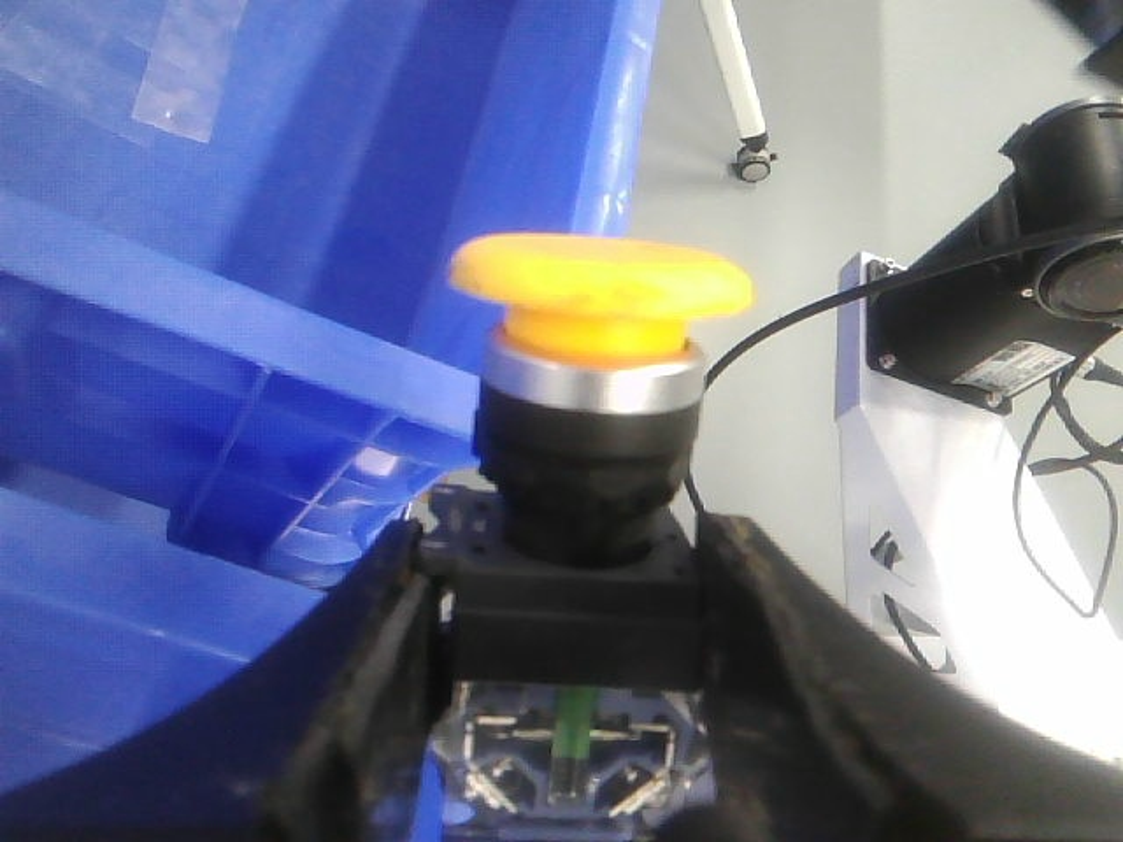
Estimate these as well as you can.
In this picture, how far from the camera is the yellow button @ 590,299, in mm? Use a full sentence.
The depth of the yellow button @ 590,299 is 95 mm.
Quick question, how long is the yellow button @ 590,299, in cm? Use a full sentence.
Taking its longest dimension, the yellow button @ 590,299 measures about 3.3 cm.
